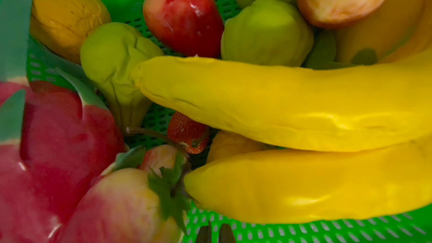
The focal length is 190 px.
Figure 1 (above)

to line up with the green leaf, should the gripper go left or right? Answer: left
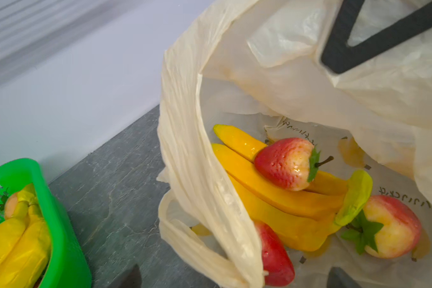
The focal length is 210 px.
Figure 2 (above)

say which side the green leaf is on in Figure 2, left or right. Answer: right
